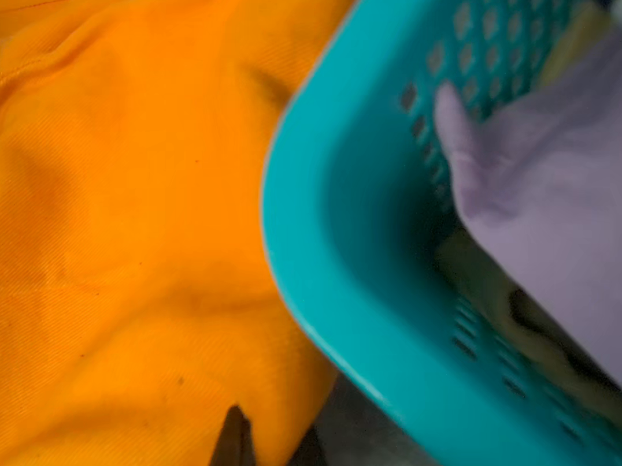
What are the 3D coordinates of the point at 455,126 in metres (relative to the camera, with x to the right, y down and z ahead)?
(0.035, -0.025, 0.103)

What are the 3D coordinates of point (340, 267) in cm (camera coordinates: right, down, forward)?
(0.5, 0.6, 7.5)

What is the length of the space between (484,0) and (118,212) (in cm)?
13.6

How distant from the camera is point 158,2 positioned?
0.534ft

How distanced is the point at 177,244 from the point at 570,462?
11.6 cm

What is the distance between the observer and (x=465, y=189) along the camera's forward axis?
0.094 metres

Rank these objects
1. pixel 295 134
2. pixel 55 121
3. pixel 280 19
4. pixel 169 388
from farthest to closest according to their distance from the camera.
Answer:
pixel 55 121, pixel 280 19, pixel 169 388, pixel 295 134

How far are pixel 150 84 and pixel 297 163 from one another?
113 mm

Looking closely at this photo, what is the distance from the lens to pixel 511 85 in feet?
0.443

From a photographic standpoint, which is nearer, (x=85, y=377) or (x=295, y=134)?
(x=295, y=134)

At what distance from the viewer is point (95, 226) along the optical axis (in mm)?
147

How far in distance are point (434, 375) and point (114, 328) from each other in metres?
0.108

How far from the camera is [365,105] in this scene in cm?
8.2

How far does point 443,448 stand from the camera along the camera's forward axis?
6.6 cm

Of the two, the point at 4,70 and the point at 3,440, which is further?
the point at 4,70

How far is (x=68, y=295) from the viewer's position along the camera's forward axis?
0.466ft

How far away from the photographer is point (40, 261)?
0.476 ft

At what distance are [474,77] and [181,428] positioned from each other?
0.120 m

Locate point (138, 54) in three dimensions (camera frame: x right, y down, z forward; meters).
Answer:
(-0.078, -0.075, 0.162)

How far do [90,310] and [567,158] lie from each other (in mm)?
152

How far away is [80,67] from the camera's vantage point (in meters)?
0.164

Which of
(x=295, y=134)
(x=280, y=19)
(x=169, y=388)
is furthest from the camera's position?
(x=280, y=19)
